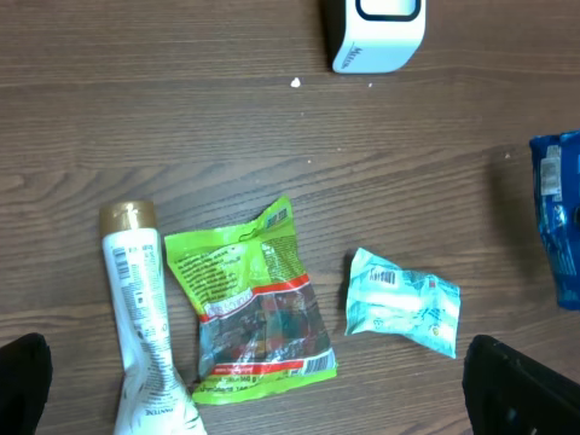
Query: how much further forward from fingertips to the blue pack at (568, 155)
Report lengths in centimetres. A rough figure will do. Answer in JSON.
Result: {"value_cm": 28}
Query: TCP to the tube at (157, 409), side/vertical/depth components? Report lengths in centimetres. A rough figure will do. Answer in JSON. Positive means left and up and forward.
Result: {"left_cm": 7, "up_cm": -19, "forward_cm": 13}
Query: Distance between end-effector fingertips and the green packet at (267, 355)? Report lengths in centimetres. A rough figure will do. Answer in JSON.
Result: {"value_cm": 26}
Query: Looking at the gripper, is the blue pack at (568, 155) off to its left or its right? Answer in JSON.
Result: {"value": "right"}
